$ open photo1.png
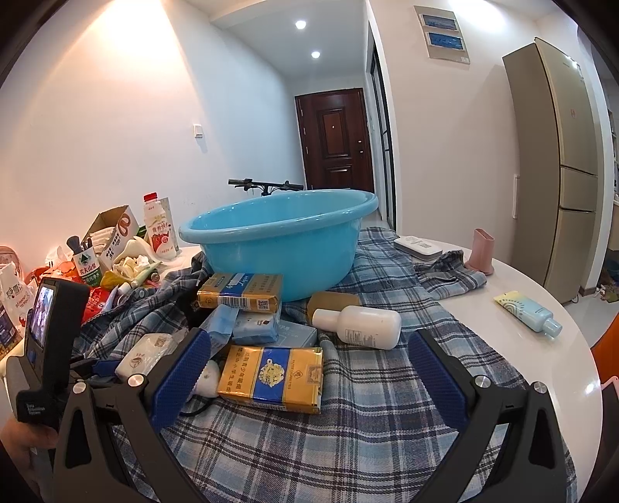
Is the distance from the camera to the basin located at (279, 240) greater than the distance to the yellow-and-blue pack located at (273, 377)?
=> yes
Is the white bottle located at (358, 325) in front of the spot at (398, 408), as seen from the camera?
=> no
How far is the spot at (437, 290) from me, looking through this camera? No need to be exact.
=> 0.29 meters
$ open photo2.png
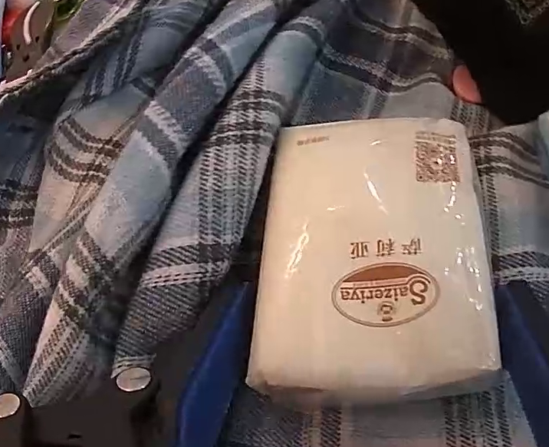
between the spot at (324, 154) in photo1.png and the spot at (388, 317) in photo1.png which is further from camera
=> the spot at (324, 154) in photo1.png
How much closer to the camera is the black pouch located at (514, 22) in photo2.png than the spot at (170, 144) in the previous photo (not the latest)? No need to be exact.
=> 0.92 meters
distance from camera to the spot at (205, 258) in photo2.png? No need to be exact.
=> 0.11 meters
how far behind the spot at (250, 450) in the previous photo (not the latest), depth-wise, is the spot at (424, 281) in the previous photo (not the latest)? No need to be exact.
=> 0.18 meters
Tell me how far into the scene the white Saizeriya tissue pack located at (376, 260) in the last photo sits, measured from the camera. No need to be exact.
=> 0.11 meters
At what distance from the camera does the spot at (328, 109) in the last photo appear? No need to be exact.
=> 0.16 meters
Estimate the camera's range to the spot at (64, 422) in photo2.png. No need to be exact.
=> 0.08 meters
